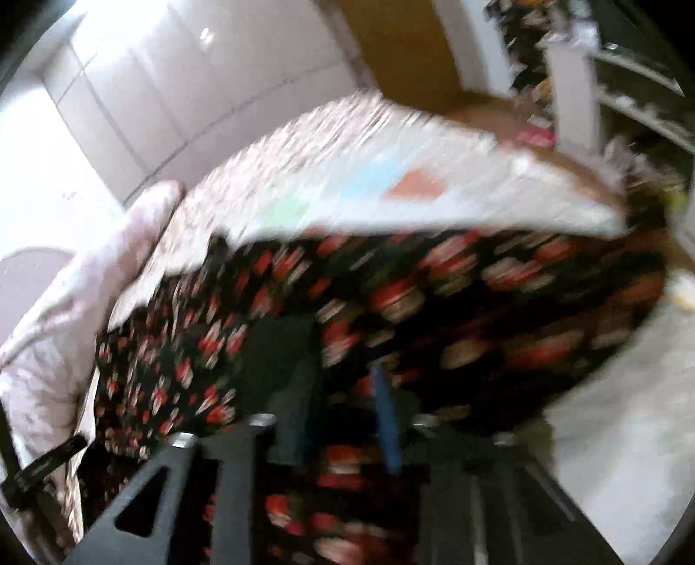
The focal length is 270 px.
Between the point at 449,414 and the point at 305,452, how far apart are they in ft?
0.291

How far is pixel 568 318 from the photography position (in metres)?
0.113

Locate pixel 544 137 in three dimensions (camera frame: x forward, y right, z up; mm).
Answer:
(1109, 1310, 1051)

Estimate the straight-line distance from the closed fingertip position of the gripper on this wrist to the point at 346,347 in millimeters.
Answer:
33

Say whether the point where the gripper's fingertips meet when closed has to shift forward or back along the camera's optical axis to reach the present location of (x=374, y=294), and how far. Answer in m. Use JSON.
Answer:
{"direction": "forward", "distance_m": 0.041}

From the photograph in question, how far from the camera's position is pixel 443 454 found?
60 mm

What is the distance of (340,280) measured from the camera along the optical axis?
182 millimetres

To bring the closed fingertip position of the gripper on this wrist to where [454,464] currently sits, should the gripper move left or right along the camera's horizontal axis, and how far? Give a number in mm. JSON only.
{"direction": "right", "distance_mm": 28}

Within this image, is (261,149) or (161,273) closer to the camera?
(161,273)

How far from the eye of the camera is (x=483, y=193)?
23.4cm

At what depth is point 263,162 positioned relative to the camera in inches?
28.35

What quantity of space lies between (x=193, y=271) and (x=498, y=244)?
1.234 feet

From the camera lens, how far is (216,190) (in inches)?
30.71

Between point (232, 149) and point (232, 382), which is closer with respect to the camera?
point (232, 382)

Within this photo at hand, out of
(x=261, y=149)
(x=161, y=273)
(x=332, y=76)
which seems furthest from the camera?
(x=332, y=76)

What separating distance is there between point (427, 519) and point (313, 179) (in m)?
0.472

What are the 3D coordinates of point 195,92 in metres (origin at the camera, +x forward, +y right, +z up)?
(1.220, -1.034, 1.441)

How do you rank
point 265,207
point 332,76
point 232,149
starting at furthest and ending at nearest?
point 232,149 → point 332,76 → point 265,207

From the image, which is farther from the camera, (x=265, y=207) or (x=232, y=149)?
(x=232, y=149)

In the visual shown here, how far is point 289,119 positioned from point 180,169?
921 millimetres

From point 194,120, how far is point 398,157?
73.54 inches

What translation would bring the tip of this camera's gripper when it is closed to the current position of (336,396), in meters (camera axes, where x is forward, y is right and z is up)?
(0.019, -0.005, -0.020)

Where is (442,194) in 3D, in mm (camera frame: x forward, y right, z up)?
(258, 108, 113)

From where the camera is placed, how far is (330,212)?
0.329 metres

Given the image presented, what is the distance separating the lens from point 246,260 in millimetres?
232

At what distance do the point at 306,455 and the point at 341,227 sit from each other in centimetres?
26.1

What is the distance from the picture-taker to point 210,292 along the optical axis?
0.883ft
